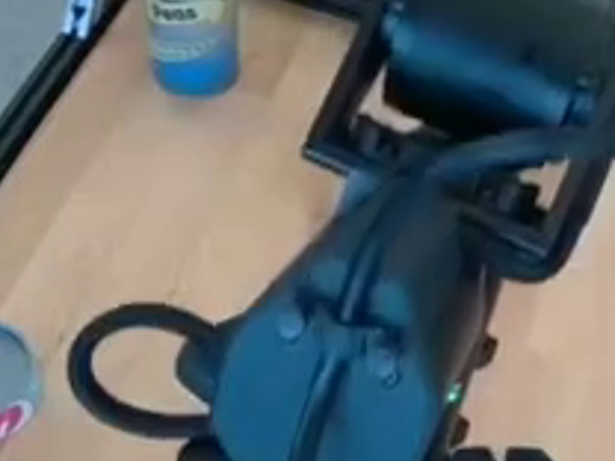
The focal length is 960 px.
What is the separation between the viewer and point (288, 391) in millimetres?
248

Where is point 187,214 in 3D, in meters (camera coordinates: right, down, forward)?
(-0.081, -0.010, 0.685)

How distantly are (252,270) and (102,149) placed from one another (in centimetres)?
14.9

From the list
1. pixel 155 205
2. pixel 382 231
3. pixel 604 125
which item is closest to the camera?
pixel 382 231

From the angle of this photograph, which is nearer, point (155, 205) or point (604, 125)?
point (604, 125)

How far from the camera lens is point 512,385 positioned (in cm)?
61.9

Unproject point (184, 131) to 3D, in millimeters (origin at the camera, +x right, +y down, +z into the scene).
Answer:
(-88, -71, 731)

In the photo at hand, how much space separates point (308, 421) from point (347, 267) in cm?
4.3

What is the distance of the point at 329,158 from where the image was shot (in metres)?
0.276

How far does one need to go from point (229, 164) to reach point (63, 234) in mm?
128

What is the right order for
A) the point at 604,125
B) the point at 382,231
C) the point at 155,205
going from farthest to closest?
the point at 155,205
the point at 604,125
the point at 382,231

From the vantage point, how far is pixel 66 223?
675 mm

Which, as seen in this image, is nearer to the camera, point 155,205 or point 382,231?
point 382,231

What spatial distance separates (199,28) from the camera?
696 millimetres

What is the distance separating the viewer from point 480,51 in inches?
10.61

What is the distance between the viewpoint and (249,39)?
793mm

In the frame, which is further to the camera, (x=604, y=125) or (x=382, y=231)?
(x=604, y=125)

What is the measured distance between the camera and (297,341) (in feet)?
0.795

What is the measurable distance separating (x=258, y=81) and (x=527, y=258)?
0.526m

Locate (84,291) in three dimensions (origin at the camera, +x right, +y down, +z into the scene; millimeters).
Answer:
(-144, 41, 643)

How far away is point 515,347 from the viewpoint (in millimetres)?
636

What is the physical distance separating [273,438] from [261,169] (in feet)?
1.538

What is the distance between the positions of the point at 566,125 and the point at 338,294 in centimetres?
8.3
